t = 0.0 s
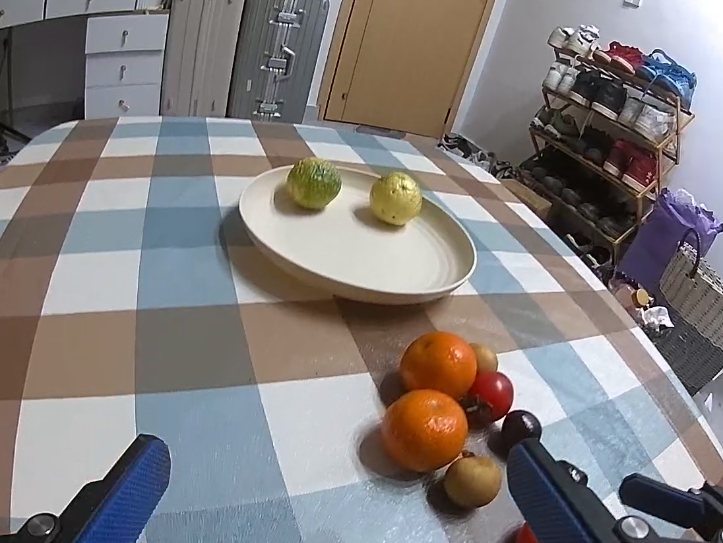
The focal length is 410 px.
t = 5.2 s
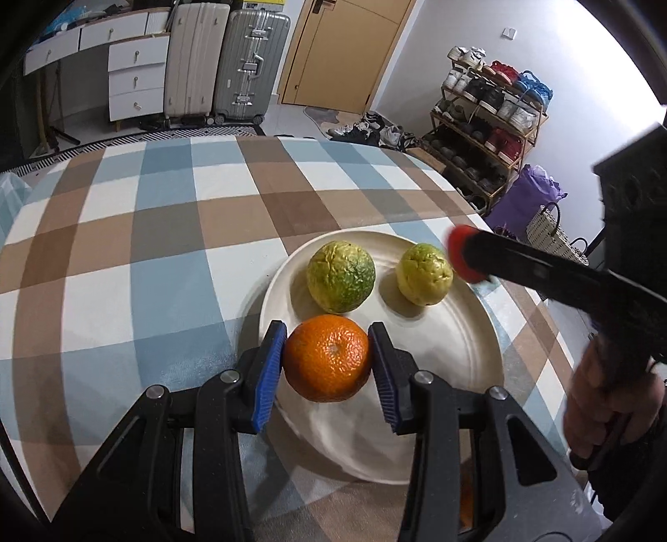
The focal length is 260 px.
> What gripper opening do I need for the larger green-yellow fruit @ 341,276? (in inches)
~1.9 inches
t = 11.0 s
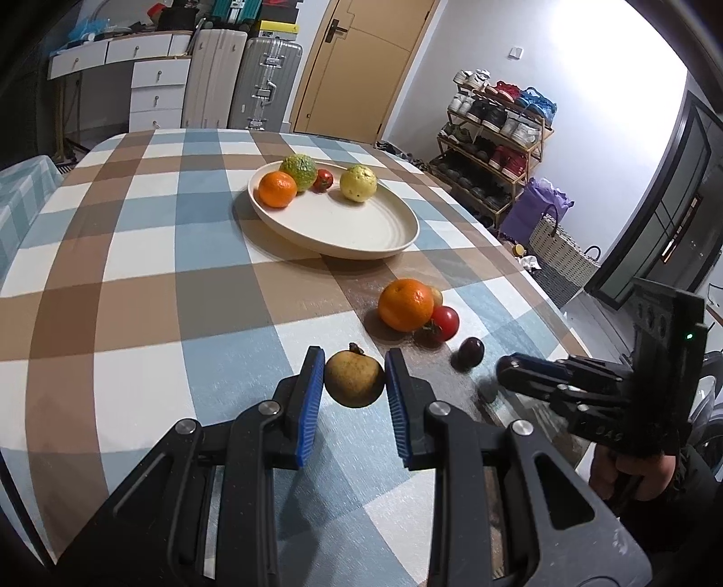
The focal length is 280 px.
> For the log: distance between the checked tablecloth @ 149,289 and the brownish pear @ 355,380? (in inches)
~6.6 inches
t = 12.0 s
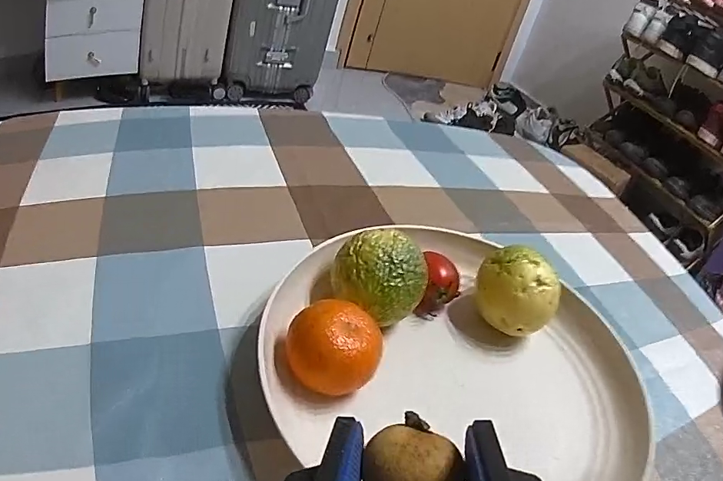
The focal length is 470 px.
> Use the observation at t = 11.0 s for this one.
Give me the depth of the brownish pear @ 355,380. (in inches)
~4.3 inches
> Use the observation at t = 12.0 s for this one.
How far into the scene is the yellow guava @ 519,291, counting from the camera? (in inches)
~9.5 inches
